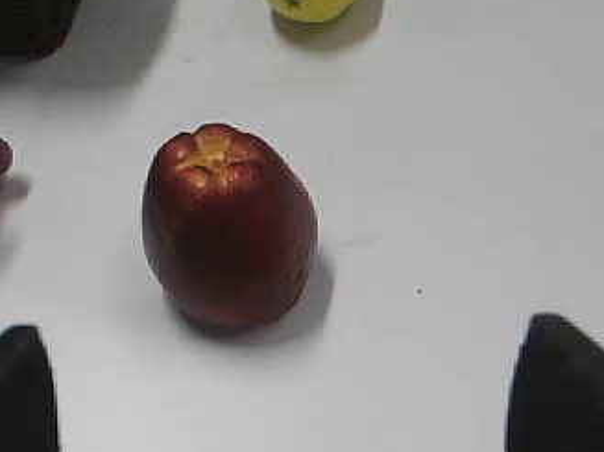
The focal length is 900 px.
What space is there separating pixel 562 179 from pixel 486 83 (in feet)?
0.215

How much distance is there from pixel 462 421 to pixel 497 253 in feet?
0.243

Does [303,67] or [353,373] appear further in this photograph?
[303,67]

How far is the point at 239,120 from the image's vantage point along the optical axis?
16.70 inches

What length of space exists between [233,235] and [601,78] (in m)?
0.207

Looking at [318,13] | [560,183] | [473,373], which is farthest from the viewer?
[318,13]

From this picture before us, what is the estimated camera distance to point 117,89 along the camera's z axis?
442 millimetres

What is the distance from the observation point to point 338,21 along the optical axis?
1.507 feet

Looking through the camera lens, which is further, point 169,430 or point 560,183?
point 560,183

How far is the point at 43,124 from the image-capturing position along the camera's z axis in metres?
0.432

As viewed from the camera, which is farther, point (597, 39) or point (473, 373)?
point (597, 39)

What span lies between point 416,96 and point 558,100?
0.064 meters

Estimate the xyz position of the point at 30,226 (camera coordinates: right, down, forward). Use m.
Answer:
(-0.119, 0.000, 0.397)

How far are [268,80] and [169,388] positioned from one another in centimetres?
16.5

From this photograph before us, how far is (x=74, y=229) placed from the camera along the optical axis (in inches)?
15.52

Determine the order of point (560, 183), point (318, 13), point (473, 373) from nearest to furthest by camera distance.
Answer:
point (473, 373)
point (560, 183)
point (318, 13)

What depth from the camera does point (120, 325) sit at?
0.366 m

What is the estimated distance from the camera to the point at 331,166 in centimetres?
40.2

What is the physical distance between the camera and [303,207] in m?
0.328

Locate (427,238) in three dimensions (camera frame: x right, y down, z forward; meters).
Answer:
(0.052, 0.005, 0.374)

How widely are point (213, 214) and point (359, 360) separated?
0.084 meters

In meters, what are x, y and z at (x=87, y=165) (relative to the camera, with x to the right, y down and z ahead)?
(-0.098, -0.028, 0.416)

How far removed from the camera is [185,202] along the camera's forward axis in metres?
0.308
